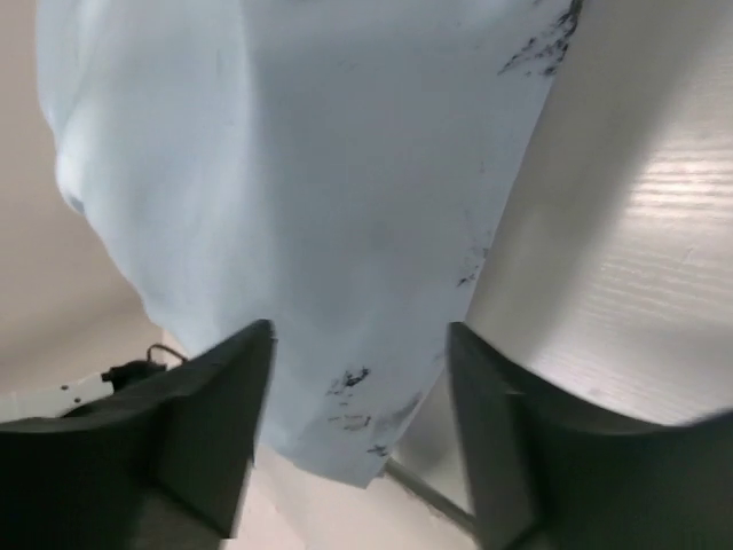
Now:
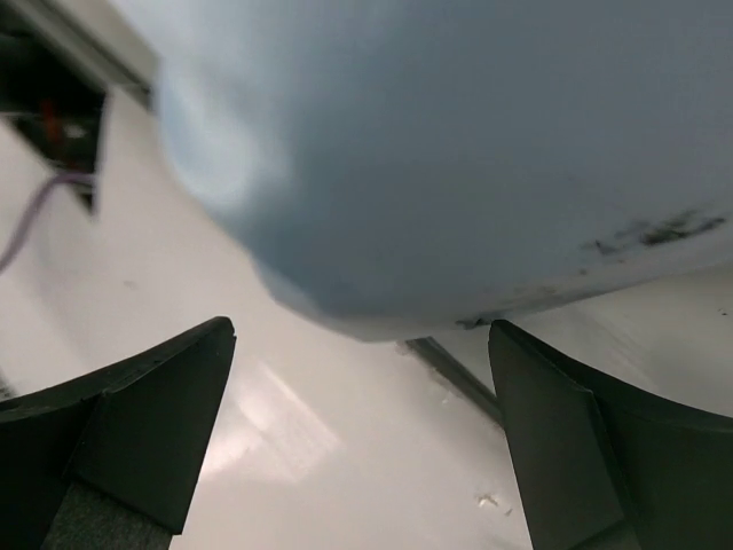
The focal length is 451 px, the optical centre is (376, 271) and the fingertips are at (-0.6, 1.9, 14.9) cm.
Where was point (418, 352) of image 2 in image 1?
[421, 497]
